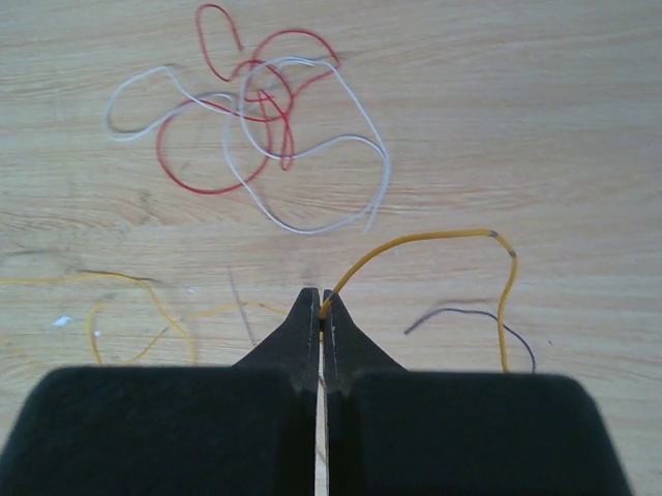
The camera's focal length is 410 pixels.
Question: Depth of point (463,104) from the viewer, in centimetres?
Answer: ~32.4cm

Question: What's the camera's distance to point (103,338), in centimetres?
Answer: ~34.5cm

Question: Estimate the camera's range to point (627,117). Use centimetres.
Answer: ~30.9cm

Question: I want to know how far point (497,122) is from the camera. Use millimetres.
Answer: ~320mm

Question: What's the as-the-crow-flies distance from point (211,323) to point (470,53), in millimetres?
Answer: ~305mm

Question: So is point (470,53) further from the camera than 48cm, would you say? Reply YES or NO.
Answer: NO

